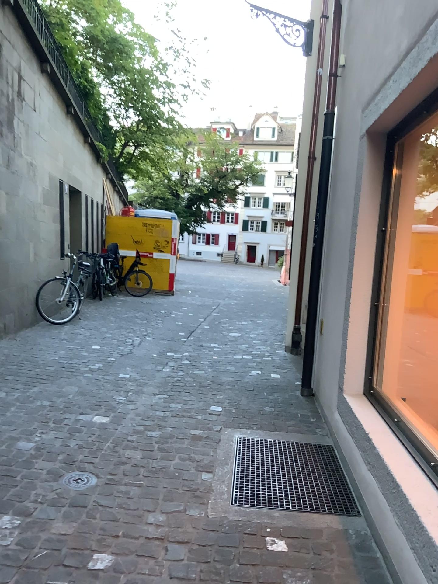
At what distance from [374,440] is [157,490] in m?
1.12

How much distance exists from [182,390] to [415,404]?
6.85 feet

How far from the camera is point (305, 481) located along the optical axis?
2.72 meters

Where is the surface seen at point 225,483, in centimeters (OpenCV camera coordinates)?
(4, 107, 264)

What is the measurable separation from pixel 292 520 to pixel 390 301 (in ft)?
5.01

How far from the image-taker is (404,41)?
7.32 ft

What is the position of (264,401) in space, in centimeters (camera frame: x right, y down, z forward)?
(40, 99, 416)

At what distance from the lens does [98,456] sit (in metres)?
2.85

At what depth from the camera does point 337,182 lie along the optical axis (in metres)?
3.98

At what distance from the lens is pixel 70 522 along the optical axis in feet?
7.16

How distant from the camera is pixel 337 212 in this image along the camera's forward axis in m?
3.89

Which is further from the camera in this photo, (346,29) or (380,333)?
(346,29)

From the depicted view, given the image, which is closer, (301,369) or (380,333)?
(380,333)

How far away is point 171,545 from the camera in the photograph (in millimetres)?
2078

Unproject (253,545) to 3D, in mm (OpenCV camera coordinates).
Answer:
(152, 1127, 2113)

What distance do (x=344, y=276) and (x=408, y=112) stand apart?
1.26 meters

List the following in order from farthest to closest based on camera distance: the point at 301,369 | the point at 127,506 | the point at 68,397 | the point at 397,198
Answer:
the point at 301,369, the point at 68,397, the point at 397,198, the point at 127,506

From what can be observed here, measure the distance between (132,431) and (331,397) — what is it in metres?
1.46

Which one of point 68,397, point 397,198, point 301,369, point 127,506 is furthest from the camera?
point 301,369

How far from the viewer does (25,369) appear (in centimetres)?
445

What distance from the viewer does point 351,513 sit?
94.0 inches

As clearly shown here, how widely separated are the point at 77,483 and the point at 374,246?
2.25 meters
